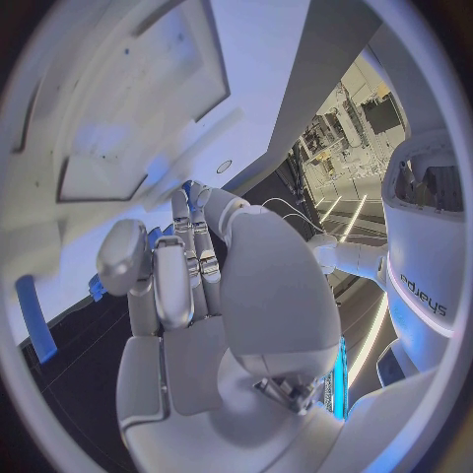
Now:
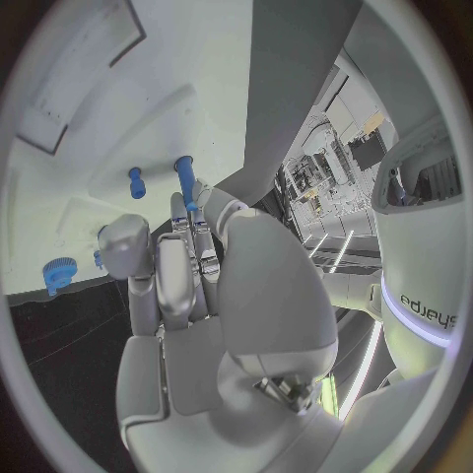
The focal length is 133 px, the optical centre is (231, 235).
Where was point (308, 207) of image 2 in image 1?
[321, 169]
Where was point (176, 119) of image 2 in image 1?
[222, 139]
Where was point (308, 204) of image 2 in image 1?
[321, 166]
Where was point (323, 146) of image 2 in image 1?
[335, 106]
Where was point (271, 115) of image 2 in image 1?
[294, 111]
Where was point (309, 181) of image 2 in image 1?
[321, 142]
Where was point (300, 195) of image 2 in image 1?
[311, 157]
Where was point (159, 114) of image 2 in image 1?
[209, 140]
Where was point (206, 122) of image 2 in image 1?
[243, 133]
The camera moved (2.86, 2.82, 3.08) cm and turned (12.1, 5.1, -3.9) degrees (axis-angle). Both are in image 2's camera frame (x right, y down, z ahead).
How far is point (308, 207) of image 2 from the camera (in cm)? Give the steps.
In image 1: (321, 169)
Lens distortion: too large to triangulate
Estimated depth: about 318.3 cm
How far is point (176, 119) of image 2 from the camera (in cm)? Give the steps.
In image 1: (222, 139)
Lens distortion: too large to triangulate
Estimated depth: about 8.4 cm
